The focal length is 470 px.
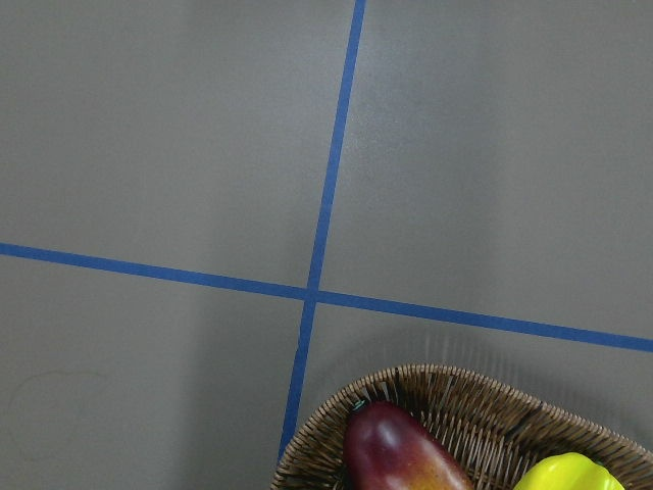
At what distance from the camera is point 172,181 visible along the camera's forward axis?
0.422 metres

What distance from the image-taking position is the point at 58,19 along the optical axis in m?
0.462

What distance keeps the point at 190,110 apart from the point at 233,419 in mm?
275

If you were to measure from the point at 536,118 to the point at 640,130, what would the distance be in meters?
0.092

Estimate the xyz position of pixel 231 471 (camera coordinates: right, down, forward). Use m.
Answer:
(-0.075, 0.178, 0.368)

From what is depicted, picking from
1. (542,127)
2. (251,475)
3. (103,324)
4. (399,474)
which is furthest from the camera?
(542,127)

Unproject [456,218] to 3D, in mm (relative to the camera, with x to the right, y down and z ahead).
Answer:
(112, -21, 407)

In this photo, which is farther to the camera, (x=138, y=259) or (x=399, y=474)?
(x=138, y=259)

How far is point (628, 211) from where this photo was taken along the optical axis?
0.404 meters

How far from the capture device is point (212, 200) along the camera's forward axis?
1.367 ft

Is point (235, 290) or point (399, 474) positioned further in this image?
point (235, 290)

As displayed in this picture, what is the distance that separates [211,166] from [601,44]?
0.380m

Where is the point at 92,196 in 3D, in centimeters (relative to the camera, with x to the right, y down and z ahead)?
(-21.0, -4.2, 42.0)

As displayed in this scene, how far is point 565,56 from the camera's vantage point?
43.7 cm

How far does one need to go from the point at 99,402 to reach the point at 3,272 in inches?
5.68

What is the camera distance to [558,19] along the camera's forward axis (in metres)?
0.446

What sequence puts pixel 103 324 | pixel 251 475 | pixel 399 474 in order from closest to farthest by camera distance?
1. pixel 399 474
2. pixel 251 475
3. pixel 103 324

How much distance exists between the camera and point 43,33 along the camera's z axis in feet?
1.505

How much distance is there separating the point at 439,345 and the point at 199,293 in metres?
0.204

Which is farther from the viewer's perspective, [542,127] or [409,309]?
[542,127]

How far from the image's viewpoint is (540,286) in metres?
0.392

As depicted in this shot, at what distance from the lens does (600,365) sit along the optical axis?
0.376 metres

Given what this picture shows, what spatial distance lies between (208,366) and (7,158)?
26.9cm
